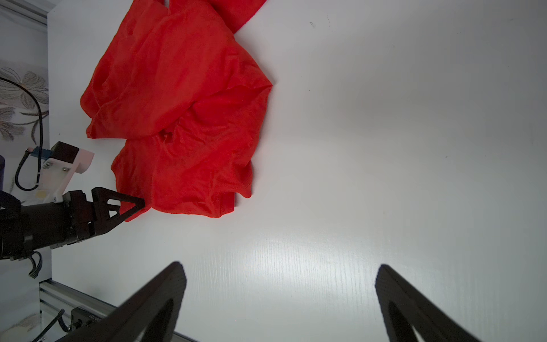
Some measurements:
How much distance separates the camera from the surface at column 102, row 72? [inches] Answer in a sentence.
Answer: Looking through the camera, the surface at column 102, row 72 is about 16.0 in away.
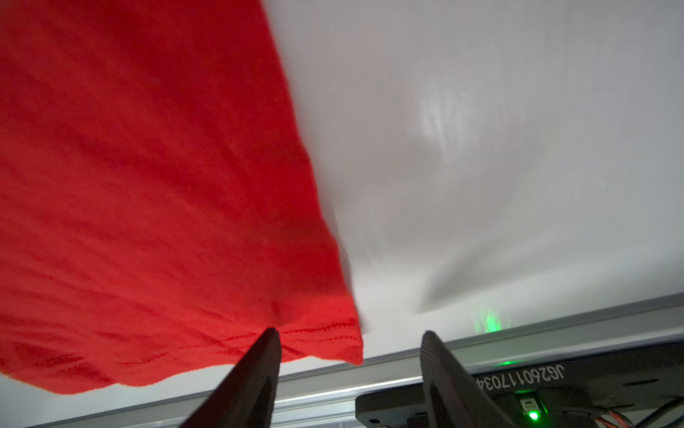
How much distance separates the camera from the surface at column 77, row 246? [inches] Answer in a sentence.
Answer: Looking through the camera, the surface at column 77, row 246 is about 3.0 in away.
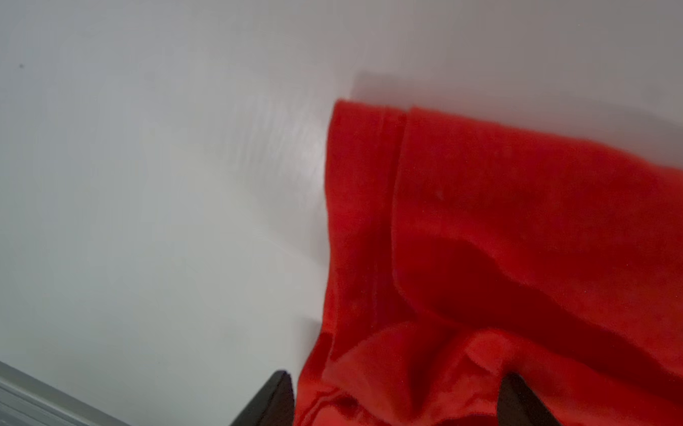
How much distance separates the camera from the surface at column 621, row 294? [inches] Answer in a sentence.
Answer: Looking through the camera, the surface at column 621, row 294 is about 2.7 in away.
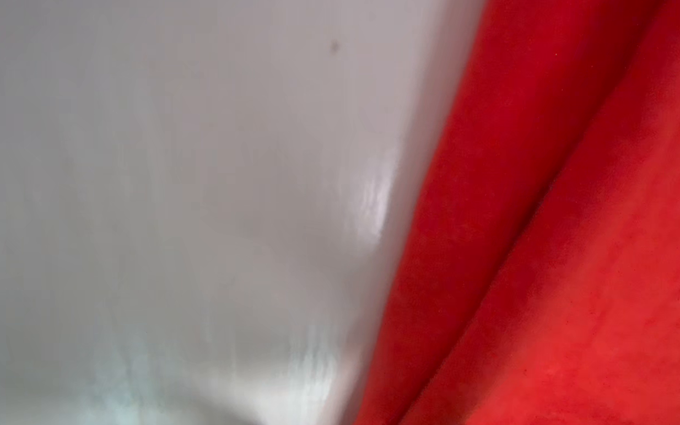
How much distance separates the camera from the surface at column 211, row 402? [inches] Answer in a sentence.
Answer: Looking through the camera, the surface at column 211, row 402 is about 3.0 in away.
